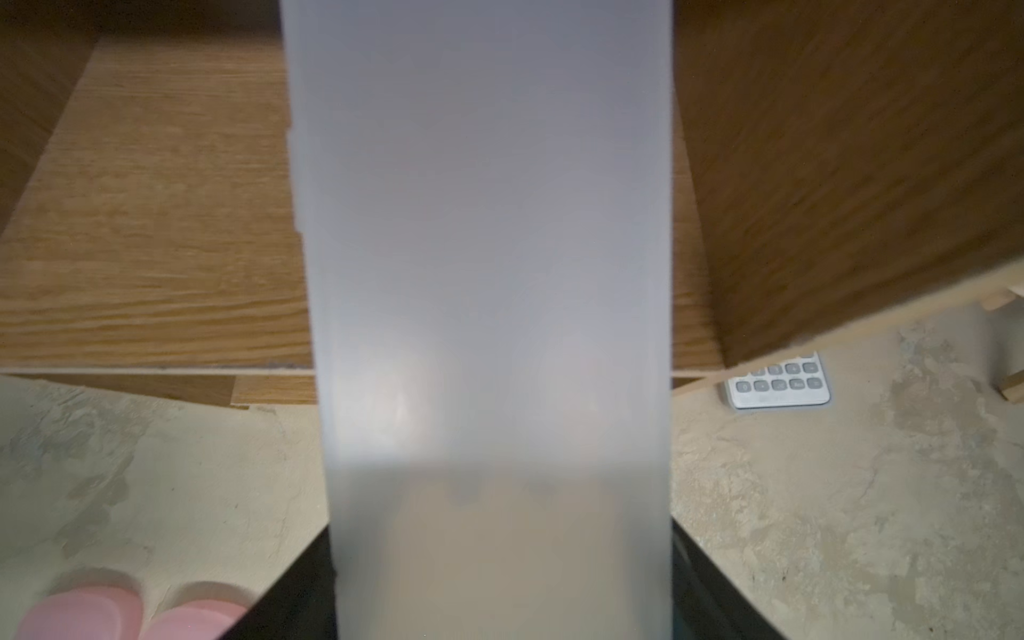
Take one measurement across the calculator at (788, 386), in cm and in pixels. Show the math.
Real span ≈ 8.2 cm
Endpoints: (730, 404), (825, 376)
Span in pixels = sqrt((825 - 730)^2 + (404 - 376)^2) = 99 px
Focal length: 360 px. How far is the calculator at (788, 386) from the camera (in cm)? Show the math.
Distance = focal length * real span / span in pixels = 360 * 8.2 / 99 = 29.8 cm
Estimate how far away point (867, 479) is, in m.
0.28
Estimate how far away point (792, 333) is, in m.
0.10
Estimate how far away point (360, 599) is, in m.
0.06
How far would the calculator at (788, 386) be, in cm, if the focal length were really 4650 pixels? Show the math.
Distance = focal length * real span / span in pixels = 4650 * 8.2 / 99 = 385.2 cm
